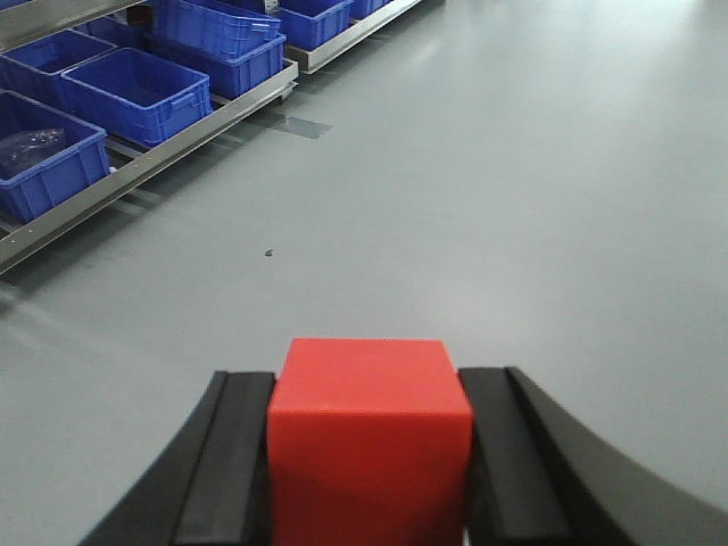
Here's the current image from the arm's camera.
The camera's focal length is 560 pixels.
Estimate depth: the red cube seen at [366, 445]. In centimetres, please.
10.0
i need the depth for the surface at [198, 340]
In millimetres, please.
1534
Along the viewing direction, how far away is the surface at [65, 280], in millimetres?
1770
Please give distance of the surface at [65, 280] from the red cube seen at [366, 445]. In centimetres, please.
191.7
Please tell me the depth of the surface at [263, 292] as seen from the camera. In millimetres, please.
1665
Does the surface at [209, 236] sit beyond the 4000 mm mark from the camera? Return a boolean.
false
